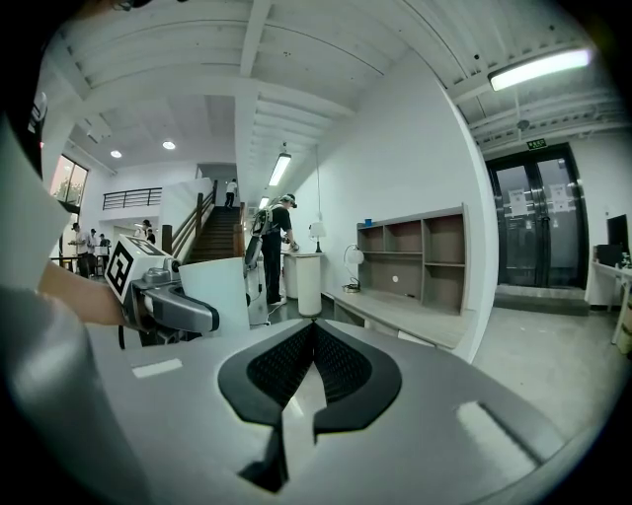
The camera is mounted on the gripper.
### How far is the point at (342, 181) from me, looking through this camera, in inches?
68.2 in.

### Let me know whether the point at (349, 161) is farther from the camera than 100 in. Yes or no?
No.

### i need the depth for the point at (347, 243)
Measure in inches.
67.6 in.

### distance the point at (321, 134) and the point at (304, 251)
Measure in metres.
2.079 m.

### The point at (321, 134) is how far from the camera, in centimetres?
203.4 cm.

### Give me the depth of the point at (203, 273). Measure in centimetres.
13.6 cm.

